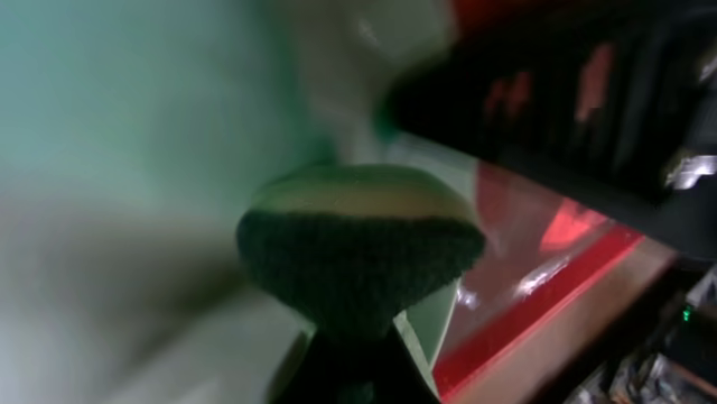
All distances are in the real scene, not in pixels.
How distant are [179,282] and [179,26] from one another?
0.062 m

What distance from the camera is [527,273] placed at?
205 millimetres

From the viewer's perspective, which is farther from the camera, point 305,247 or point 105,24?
point 305,247

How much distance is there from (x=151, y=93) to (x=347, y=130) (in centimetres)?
4.9

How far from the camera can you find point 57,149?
0.069 metres

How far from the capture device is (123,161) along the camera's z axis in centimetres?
7.6

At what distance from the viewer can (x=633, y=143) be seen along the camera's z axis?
85 mm

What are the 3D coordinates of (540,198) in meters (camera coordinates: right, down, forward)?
(0.089, -0.002, 0.178)

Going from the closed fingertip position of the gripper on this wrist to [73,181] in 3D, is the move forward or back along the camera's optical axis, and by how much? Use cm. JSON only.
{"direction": "back", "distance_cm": 2.3}

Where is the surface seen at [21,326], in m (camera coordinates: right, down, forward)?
(-0.073, 0.026, 0.078)

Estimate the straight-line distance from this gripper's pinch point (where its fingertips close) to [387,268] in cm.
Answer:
1.8

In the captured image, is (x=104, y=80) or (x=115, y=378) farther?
(x=115, y=378)

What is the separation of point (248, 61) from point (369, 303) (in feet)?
0.212

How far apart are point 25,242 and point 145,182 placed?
25 millimetres

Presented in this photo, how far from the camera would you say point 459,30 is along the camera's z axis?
0.360 ft

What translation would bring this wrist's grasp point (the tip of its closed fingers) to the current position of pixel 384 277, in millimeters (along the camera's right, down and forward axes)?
(8, -14, 0)

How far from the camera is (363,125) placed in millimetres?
105

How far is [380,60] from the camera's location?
99mm

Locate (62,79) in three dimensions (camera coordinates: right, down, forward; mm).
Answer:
(-54, -22, 65)

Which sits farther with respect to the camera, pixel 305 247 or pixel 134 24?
pixel 305 247

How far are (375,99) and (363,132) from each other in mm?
10

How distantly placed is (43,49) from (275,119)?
1.74 inches

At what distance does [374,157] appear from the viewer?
0.366 feet

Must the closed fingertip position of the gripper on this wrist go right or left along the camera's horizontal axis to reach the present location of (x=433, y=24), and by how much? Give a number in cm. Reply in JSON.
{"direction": "right", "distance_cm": 2.2}

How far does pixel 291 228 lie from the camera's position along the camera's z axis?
3.80 inches
